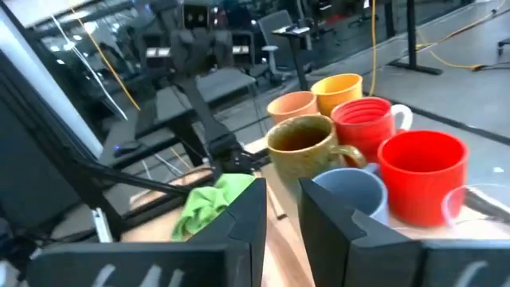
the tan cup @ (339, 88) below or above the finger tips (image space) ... Above
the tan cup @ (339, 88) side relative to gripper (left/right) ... Right
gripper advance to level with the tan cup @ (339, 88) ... 38 cm
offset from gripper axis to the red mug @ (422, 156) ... 20 cm to the right, 7 cm down
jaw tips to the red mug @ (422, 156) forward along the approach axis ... 20 cm
